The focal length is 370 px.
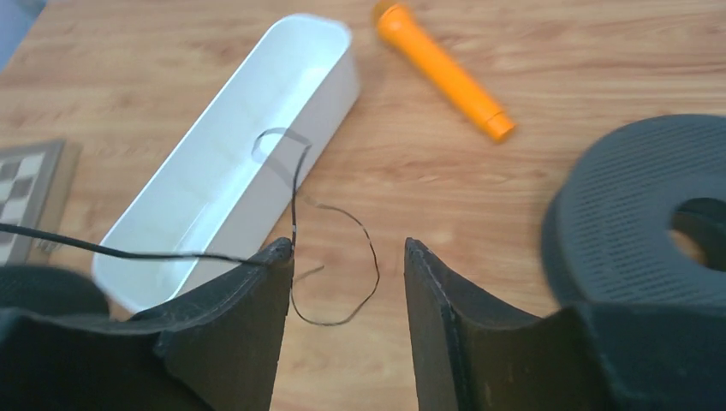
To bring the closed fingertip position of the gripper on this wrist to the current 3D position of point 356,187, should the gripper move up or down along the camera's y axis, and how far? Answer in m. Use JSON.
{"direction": "up", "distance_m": 0.036}

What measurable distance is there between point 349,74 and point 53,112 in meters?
0.476

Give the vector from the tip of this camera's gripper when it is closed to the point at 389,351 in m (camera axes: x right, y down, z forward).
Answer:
(0.032, 0.112, 0.173)

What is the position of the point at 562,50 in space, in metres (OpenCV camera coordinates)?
(0.233, -0.175, 0.418)

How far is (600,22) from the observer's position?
1.389 ft

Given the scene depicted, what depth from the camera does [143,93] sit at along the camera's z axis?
52.6 centimetres

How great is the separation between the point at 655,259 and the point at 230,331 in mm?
291

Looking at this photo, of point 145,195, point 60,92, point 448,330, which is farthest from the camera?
point 60,92

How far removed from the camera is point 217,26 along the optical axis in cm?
55.8

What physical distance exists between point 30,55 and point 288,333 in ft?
2.239

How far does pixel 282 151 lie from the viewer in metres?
0.349

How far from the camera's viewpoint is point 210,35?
55.2cm

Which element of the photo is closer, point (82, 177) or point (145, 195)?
point (145, 195)

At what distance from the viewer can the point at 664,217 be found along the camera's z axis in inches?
10.32

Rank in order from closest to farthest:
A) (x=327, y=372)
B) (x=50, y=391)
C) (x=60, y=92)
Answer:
(x=50, y=391) < (x=327, y=372) < (x=60, y=92)

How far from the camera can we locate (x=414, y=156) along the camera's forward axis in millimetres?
398

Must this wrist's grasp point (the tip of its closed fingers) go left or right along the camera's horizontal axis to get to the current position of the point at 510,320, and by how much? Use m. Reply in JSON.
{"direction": "right", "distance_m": 0.034}

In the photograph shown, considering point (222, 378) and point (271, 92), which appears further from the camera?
point (271, 92)

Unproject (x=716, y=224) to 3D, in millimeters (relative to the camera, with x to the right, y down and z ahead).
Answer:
(270, 16, 275)

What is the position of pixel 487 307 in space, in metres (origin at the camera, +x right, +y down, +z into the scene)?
(0.027, 0.022, 0.077)

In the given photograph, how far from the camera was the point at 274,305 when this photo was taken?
0.116 m

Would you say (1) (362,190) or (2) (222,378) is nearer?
(2) (222,378)

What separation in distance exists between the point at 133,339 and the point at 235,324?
0.037 m

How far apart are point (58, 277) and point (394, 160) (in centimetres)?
32.1

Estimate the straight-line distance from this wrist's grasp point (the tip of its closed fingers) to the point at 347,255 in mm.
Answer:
220

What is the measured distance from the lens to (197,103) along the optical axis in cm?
49.7

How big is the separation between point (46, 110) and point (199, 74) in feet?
0.840
